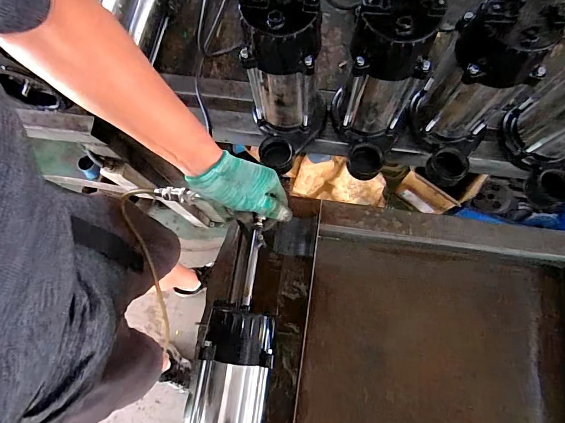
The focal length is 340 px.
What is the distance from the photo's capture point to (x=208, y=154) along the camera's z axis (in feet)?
1.338

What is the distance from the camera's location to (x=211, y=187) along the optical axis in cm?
42.2

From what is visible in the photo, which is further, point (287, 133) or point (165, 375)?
point (165, 375)

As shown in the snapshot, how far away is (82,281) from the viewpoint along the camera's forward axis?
39.4 cm

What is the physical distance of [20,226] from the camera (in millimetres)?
265

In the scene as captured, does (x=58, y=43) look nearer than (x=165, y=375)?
Yes

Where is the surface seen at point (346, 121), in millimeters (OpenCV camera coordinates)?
(98, -137, 507)

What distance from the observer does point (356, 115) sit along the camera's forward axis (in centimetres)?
51.0

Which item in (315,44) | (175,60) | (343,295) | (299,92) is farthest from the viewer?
(343,295)

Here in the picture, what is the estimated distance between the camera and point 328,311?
2.320 ft

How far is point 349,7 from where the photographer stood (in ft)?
2.023

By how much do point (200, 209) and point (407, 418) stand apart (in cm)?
85.4

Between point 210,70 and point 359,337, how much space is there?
1.925 ft

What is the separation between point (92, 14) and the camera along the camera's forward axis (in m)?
0.331

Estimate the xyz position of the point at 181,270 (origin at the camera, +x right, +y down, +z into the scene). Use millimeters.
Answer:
(-311, 183, 1080)

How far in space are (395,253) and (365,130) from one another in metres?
0.314

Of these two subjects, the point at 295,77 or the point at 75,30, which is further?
the point at 295,77

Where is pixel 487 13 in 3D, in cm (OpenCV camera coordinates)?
(21.5, -20.8, 34.2)

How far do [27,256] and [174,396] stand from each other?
1095 mm

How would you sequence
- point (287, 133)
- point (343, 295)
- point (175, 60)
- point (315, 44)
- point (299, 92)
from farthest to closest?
point (343, 295), point (175, 60), point (287, 133), point (299, 92), point (315, 44)

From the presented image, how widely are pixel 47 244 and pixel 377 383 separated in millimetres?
602

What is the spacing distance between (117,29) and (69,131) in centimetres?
32.5

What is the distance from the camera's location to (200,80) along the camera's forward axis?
605 millimetres
